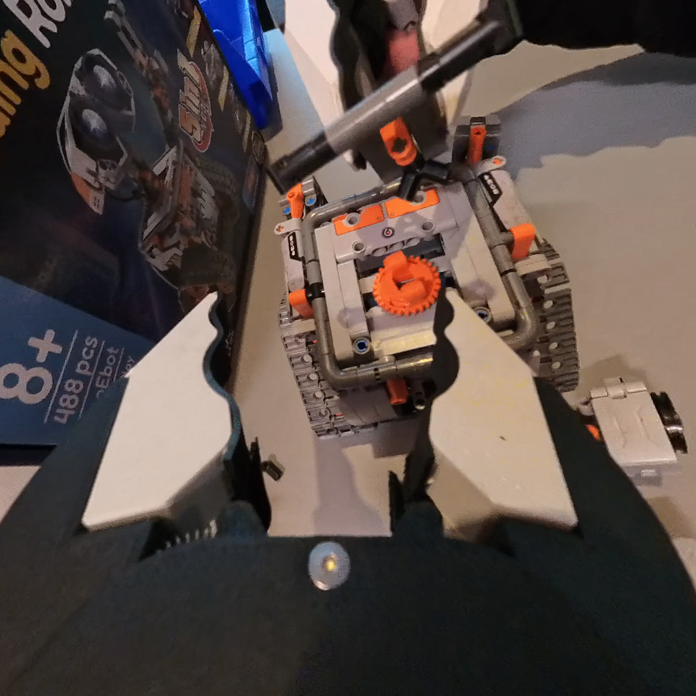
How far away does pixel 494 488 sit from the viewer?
0.066 metres

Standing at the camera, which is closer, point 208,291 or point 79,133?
point 79,133

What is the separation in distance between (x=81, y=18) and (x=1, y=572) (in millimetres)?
225

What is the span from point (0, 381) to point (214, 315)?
90 millimetres

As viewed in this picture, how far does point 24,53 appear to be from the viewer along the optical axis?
0.126 m

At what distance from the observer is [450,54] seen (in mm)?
68

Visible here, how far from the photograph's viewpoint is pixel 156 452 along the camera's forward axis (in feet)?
0.227

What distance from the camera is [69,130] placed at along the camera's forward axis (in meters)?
0.144

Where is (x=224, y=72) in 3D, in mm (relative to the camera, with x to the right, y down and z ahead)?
(-104, -233, 270)

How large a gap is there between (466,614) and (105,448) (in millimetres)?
69

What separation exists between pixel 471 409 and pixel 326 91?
4.28 inches

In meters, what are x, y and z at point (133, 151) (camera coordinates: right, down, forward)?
(-0.119, -0.110, 0.179)

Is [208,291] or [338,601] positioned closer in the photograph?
[338,601]

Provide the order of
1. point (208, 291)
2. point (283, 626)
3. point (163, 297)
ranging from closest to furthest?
point (283, 626)
point (163, 297)
point (208, 291)

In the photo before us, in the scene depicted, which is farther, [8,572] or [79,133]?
[79,133]

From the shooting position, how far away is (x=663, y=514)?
0.201 m

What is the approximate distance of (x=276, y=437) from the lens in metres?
0.263

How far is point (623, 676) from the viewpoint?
4.4 centimetres

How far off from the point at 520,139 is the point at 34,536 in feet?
1.207

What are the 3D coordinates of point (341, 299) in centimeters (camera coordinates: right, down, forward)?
(-0.3, -2.3, 15.5)

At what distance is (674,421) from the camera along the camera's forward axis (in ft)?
0.575

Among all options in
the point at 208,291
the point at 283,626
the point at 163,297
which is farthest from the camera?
the point at 208,291

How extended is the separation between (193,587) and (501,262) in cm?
14.2
